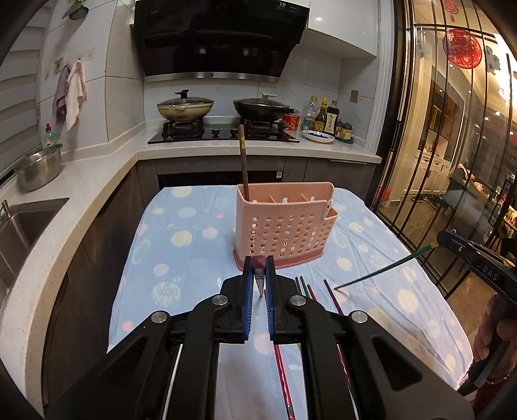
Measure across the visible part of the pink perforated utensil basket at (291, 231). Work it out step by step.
True size: about 15.9 cm
Edges: (283, 182), (286, 266)
Apparent size = sqrt((286 - 283)^2 + (266 - 182)^2) = 84 px
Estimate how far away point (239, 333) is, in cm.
6.2
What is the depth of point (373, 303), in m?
0.300
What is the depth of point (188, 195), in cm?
53.3
